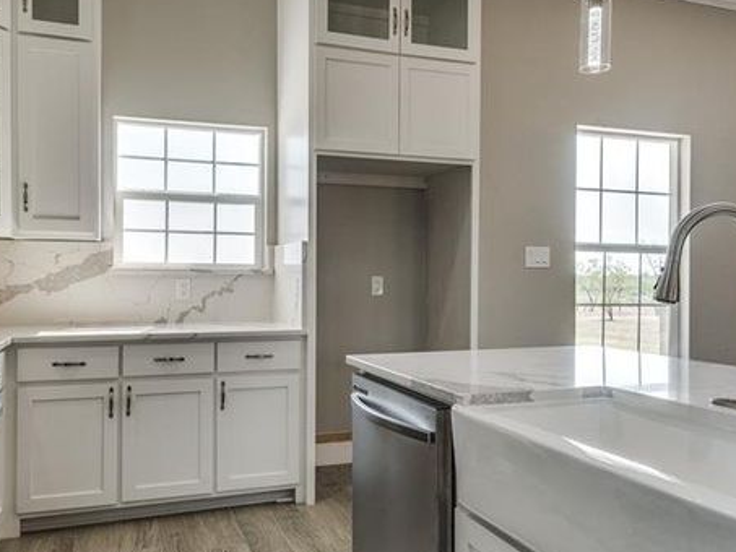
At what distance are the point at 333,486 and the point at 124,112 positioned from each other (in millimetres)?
2360

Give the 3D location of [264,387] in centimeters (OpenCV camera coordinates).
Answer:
(-52, 56, 326)

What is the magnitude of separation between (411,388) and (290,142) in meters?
2.24

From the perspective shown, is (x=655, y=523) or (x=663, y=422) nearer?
(x=655, y=523)

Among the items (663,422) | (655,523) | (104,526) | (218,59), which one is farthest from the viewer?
(218,59)

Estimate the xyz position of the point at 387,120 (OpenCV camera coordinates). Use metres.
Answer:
(0.10, -0.81, 3.47)

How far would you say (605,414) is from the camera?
1.67 metres

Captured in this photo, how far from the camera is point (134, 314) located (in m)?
3.58

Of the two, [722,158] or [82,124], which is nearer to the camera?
[82,124]

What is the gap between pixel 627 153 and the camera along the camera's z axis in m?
4.25

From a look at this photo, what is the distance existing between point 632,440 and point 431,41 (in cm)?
263

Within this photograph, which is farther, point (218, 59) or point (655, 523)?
point (218, 59)

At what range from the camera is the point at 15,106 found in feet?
10.1

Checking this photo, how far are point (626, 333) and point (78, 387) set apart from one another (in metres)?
3.22

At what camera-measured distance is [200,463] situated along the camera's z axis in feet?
10.3

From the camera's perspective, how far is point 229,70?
149 inches

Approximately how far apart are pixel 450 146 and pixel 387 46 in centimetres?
63

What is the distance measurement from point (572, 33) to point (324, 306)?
2.19 metres

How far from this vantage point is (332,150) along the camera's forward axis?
11.0 feet

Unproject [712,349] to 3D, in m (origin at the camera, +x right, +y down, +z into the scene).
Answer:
(2.22, 0.48, 4.34)

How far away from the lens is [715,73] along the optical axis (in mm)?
4379

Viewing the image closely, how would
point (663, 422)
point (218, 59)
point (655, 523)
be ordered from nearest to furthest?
point (655, 523) < point (663, 422) < point (218, 59)

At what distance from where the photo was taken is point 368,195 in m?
4.01
